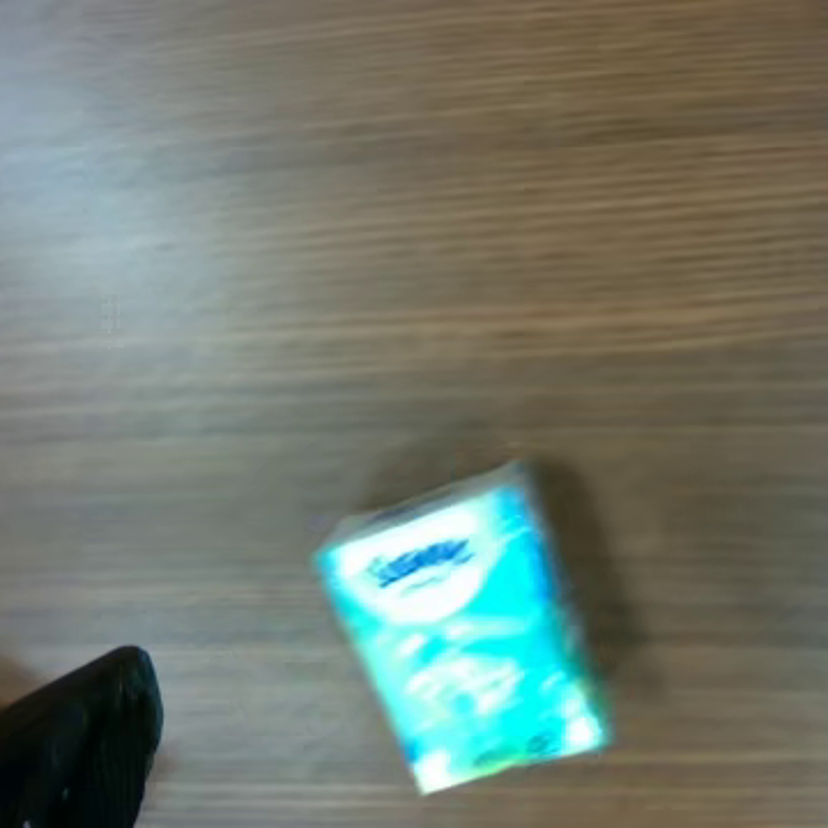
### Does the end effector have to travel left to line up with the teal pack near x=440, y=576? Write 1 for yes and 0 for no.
1

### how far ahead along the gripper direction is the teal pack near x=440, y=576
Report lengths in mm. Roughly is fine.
74 mm ahead.

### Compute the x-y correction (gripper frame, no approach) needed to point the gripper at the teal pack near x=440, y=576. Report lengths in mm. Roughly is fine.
Move the gripper 19 mm to the left and 39 mm down.

